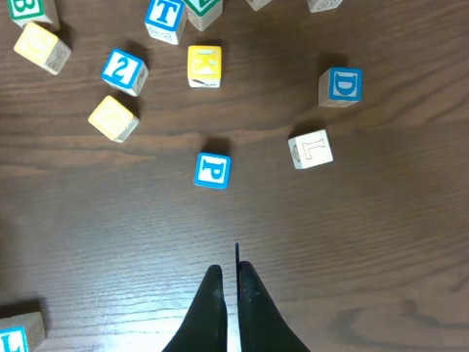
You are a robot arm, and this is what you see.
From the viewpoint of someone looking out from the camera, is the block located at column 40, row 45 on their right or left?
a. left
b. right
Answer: a. left
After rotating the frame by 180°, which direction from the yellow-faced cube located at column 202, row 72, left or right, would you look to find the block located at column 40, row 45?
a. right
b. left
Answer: a. right
